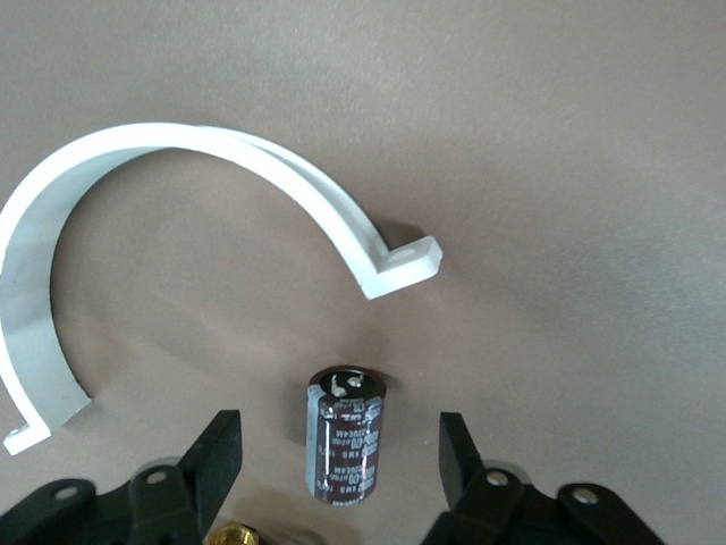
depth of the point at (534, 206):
15.7 cm
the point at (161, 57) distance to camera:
15.6 cm
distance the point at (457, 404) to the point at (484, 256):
6.4 cm
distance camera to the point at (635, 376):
17.1 cm
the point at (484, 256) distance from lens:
16.4 cm
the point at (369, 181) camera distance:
16.1 cm
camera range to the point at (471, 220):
16.1 cm
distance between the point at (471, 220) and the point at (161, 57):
12.6 cm
